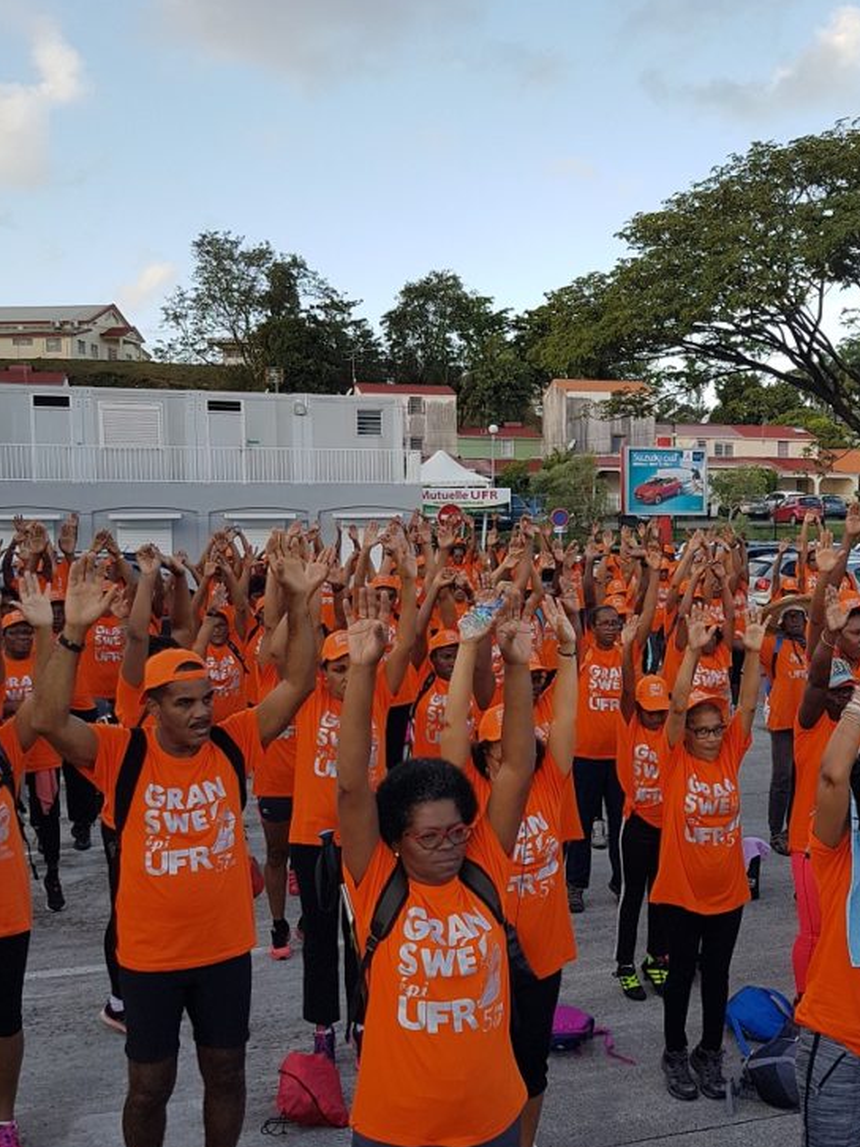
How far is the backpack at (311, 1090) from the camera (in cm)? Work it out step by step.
Opposite edges: (312, 1050), (312, 1128)
Real span ≈ 30.9 cm
Apparent span = 1128 − 1050 = 78 px
Focal length ≈ 1140 px
Distance = focal length × real span / apparent span = 1140 × 30.9 / 78 = 451.6 cm
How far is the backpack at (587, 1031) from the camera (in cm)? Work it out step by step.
Opposite edges: (551, 1046), (634, 1060)
Real span ≈ 39.0 cm
Apparent span = √((634 − 551)² + (1060 − 1046)²) = 84 px
Distance = focal length × real span / apparent span = 1140 × 39.0 / 84 = 529.3 cm
